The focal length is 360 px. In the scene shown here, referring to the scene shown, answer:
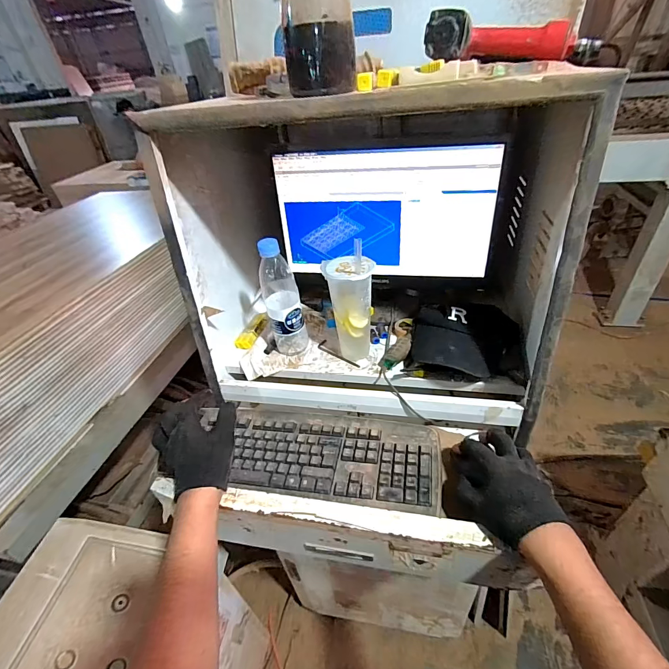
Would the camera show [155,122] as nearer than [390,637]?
Yes

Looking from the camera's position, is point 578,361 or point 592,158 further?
point 578,361

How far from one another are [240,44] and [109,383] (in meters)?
1.369

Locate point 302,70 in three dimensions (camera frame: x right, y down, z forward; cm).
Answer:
(-3.7, -31.3, 43.6)

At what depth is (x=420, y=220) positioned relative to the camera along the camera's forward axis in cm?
67.5

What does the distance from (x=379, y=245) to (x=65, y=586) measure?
0.888 metres

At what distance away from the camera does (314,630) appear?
1.241 m

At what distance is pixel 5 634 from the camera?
616mm

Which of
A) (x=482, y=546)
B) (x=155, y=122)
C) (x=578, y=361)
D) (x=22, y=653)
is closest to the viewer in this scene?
(x=482, y=546)

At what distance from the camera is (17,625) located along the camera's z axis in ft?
2.055

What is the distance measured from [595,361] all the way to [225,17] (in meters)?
2.494

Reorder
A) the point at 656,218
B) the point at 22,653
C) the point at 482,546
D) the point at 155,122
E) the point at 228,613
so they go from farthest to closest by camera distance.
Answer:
1. the point at 656,218
2. the point at 228,613
3. the point at 22,653
4. the point at 155,122
5. the point at 482,546

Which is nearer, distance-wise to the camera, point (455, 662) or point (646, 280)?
point (455, 662)

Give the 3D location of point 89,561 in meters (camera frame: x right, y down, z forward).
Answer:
(-0.484, 0.452, 0.713)

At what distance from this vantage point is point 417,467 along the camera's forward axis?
1.687 ft

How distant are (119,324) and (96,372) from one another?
240 mm

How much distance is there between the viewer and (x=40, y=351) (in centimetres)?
139.6

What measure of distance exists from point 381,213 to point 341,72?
0.282m

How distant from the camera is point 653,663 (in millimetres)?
281

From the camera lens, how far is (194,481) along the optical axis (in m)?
0.460

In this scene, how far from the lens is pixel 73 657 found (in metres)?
0.621

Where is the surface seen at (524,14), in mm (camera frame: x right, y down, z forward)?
(474, -791, 889)

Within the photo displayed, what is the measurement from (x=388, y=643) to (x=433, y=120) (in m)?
1.617
